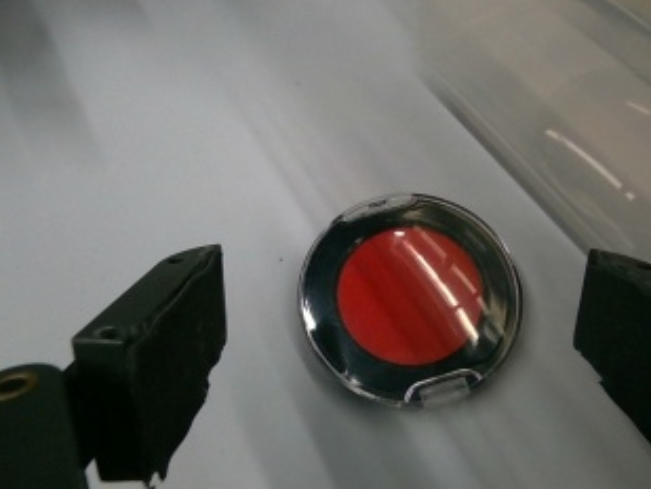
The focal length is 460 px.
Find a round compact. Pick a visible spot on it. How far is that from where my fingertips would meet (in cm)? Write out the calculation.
Where the fingertips would meet: at (391, 262), depth ≈ 11.2 cm
Round compact: at (409, 283), depth ≈ 13.0 cm
Ahead = object depth − fingertip depth = 13.0 − 11.2 = 1.8 cm
Right of the fingertips ≈ 0.7 cm
Down from the fingertips ≈ 0.7 cm
Distance = √(ahead² + right² + down²) = √(1.8² + 0.7² + 0.7²) = 2.1 cm
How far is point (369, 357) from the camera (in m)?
0.122
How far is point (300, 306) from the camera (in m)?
0.130
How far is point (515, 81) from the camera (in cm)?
17.0
